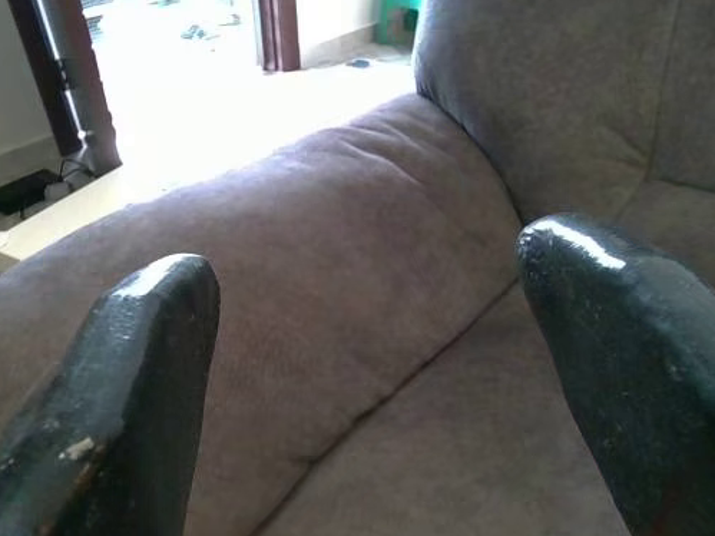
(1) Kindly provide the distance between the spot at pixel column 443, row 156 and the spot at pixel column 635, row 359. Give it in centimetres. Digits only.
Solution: 57.7
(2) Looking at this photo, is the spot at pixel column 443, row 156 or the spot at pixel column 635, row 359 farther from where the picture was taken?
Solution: spot at pixel column 443, row 156
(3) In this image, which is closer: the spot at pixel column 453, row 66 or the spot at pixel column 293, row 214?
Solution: spot at pixel column 293, row 214
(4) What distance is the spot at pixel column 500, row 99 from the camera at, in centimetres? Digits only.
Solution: 62.9
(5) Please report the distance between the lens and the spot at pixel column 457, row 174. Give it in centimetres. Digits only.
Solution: 62.4
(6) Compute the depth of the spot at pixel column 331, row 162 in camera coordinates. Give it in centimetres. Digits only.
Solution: 57.6
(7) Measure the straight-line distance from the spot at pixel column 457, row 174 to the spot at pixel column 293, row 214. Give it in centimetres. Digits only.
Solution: 20.9
